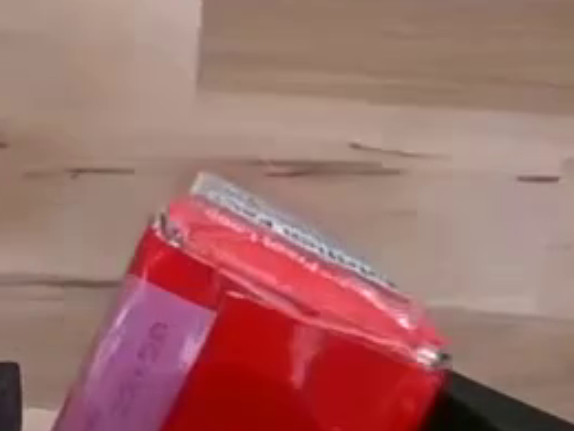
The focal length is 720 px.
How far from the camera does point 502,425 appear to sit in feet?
0.278

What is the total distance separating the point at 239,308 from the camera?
8.2 centimetres

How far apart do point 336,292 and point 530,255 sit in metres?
0.138

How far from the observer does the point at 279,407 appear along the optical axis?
83 mm

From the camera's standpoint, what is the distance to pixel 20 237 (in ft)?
0.682

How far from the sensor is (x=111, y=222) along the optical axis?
0.686 feet

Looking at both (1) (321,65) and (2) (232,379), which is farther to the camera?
(1) (321,65)

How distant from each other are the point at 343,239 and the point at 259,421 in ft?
0.432

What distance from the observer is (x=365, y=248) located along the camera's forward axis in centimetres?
21.3

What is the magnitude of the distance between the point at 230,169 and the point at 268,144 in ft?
0.042

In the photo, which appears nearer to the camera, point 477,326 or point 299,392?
point 299,392

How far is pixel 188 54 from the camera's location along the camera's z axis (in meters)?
0.208

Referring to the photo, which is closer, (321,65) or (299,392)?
(299,392)

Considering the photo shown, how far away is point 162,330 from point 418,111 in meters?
0.145

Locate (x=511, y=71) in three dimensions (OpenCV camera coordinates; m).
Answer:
(0.059, -0.039, 0.212)

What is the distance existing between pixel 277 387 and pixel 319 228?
0.426 ft

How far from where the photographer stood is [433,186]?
0.699ft

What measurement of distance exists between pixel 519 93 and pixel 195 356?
157mm

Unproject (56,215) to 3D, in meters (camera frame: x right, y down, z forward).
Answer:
(-0.069, 0.000, 0.208)

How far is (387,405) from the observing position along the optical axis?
0.086m

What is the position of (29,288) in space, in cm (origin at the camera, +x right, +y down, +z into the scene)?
(-7.8, 2.2, 20.9)
